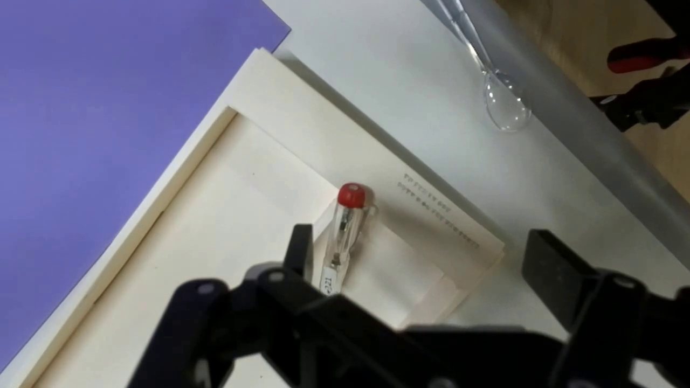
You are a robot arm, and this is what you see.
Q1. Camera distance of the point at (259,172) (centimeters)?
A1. 24.6 cm

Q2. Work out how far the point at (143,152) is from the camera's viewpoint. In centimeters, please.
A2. 24.6 cm

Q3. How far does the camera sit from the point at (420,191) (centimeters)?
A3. 22.7 cm

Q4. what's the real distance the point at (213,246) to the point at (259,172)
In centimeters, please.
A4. 5.8 cm

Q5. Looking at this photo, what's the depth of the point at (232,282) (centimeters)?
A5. 25.9 cm

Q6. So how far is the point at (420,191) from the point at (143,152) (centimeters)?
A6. 17.1 cm

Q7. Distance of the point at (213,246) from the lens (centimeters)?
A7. 25.4 cm

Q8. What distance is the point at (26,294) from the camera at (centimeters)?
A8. 26.1 cm

